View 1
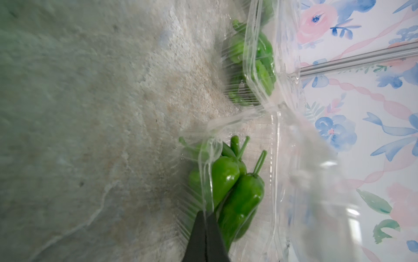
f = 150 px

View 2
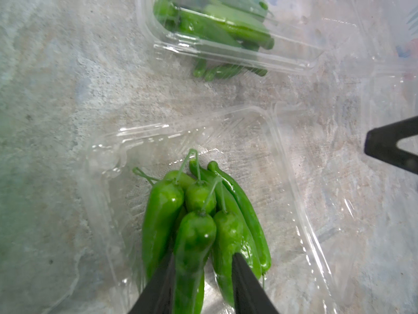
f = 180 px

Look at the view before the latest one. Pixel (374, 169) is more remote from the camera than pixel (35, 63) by 0.444 meters.
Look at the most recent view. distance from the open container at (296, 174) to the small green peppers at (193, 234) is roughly 0.168 meters
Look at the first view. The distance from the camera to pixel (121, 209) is 0.099 meters.
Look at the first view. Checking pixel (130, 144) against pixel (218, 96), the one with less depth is pixel (130, 144).
